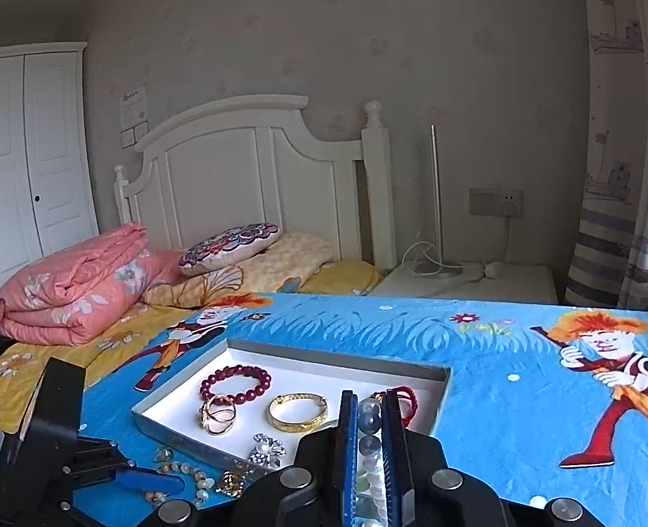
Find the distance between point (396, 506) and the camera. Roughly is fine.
Approximately 7cm
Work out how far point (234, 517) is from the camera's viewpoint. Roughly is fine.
Approximately 6cm
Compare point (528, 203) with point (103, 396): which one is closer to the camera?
Point (103, 396)
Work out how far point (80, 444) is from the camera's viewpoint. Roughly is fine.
Approximately 24cm
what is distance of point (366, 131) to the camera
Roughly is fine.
Approximately 122cm
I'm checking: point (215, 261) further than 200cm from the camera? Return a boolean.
False
